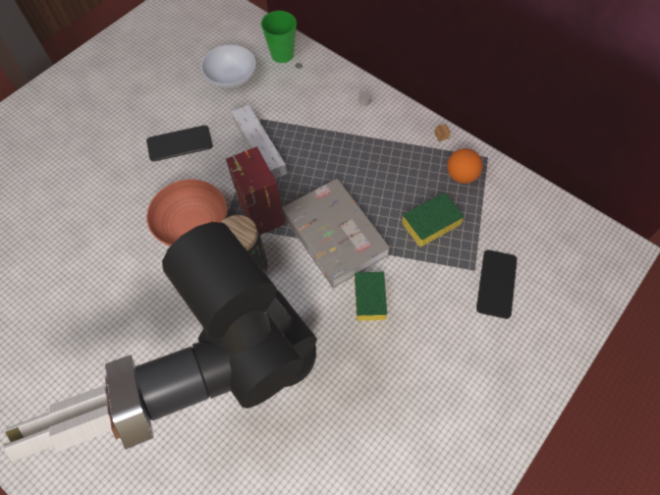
Find how much deeper the cup at pixel <280, 43> is than the box at pixel <256, 190> in this image. No need to be exact.

0.3 m.

depth of the phone at pixel <179, 142>
No need to be exact.

1.4 m.

What depth does the camera see the spot at <384, 418> at? No need to be exact.

1.1 m.

How far does the spot at <138, 207> lie from the point of view of this shot? No need to be exact.

1.3 m.

in the picture how much farther away the spot at <195, 88> is than the spot at <247, 391>
No need to be exact.

0.7 m.

Give the depth of the spot at <491, 287> relative to the camera. No need to be exact.

1.2 m.

camera to the spot at <328, 205> distance pls
No need to be exact.

1.2 m.

Based on this photo, what's the distance between the spot at <328, 205> and the spot at <273, 130>? No need to be exact.

0.3 m.

